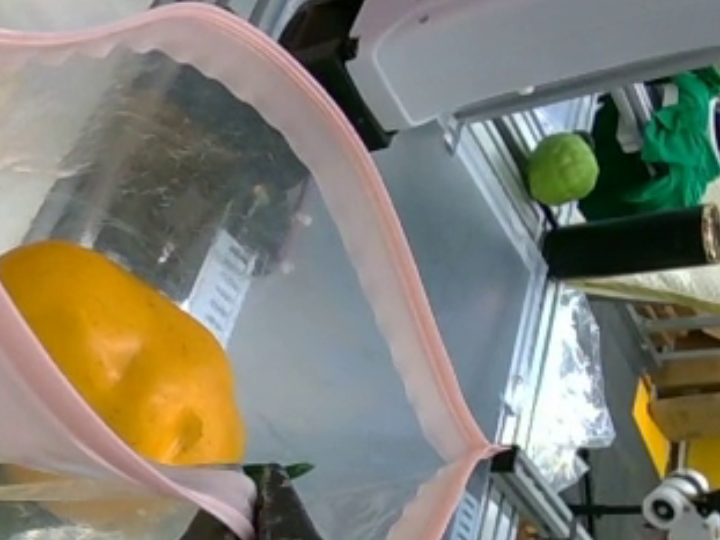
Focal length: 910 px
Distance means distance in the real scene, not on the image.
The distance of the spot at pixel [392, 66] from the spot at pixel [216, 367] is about 25.8 cm.
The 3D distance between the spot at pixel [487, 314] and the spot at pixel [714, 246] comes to 25.5 cm.
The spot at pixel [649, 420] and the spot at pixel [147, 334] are 418.7 cm apart.
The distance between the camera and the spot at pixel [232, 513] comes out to 11.7 cm.
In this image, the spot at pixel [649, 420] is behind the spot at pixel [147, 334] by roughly 391.0 cm.
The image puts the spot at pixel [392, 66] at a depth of 46.8 cm.
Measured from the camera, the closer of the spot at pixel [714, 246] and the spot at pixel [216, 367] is the spot at pixel [216, 367].
